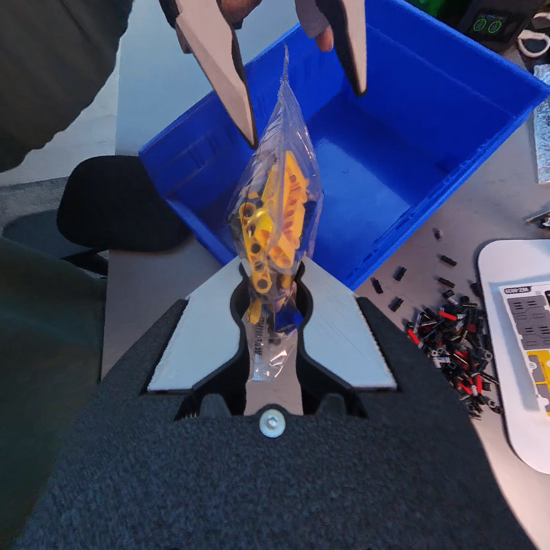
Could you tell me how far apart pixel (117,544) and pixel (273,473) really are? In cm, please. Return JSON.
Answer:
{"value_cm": 2.6}
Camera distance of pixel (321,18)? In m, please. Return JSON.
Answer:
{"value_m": 0.137}
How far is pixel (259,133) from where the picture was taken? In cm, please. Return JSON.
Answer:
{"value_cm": 26.8}
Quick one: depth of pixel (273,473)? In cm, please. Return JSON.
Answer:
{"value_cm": 4.4}
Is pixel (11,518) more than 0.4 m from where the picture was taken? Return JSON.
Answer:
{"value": false}
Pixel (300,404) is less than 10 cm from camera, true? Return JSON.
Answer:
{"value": false}
